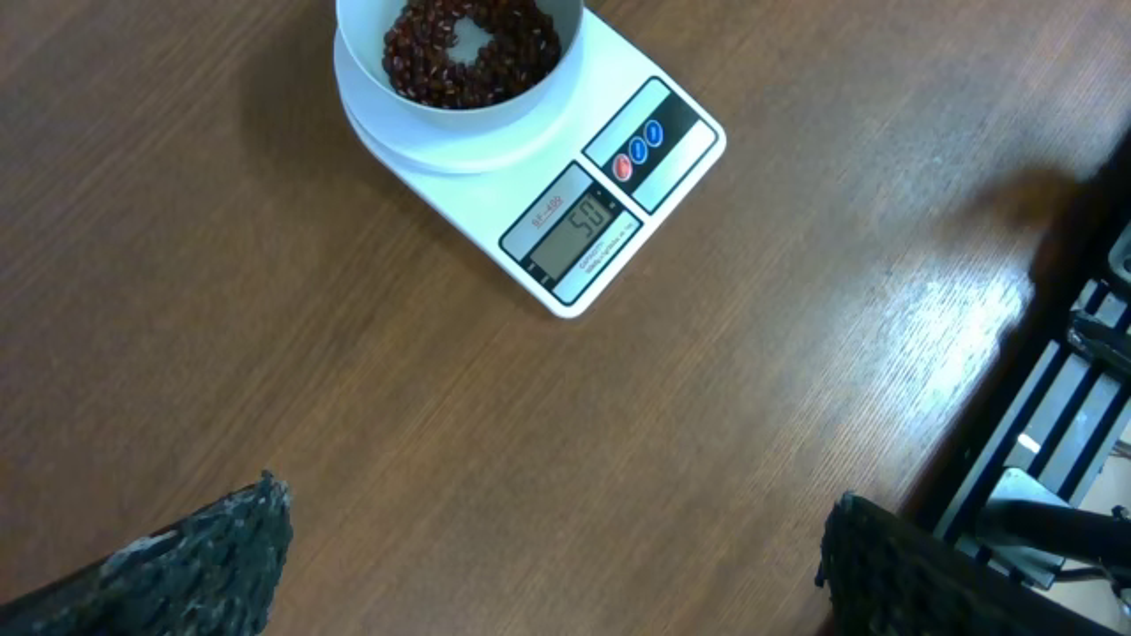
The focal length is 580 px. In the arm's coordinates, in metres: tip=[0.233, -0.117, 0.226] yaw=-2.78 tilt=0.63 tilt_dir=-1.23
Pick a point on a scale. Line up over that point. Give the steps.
Scale: pixel (559, 186)
Where the gripper would land: (558, 450)
Gap right in the picture: about -0.001 m
Gap up in the picture: about 0.150 m
Picture right, in the arm's axes = (cos(yaw), sin(yaw)) = (cos(-2.78), sin(-2.78)) = (-0.935, -0.354)
Picture up, in the arm's axes = (-sin(yaw), cos(yaw)) = (0.354, -0.935)
Move = gap right * picture right + gap up * picture up = -0.001 * (-0.935, -0.354) + 0.150 * (0.354, -0.935) = (0.054, -0.140) m
Goal = tip + move = (0.233, -0.117) + (0.054, -0.140) = (0.287, -0.257) m
Length of the move = sqrt(0.054^2 + (-0.140)^2) = 0.150 m
Already lined up (within 0.02 m)? 0.150 >= 0.02, so no
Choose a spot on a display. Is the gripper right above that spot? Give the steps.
Display: pixel (584, 223)
Where the gripper would land: (558, 450)
Gap right in the picture: about 0.013 m
Gap up in the picture: about 0.129 m
Picture right, in the arm's axes = (cos(yaw), sin(yaw)) = (cos(-2.78), sin(-2.78)) = (-0.935, -0.354)
Picture up, in the arm's axes = (-sin(yaw), cos(yaw)) = (0.354, -0.935)
Move = gap right * picture right + gap up * picture up = 0.013 * (-0.935, -0.354) + 0.129 * (0.354, -0.935) = (0.034, -0.125) m
Goal = tip + move = (0.233, -0.117) + (0.034, -0.125) = (0.267, -0.242) m
Length of the move = sqrt(0.034^2 + (-0.125)^2) = 0.130 m
Lined up (within 0.02 m)? 0.130 >= 0.02, so no
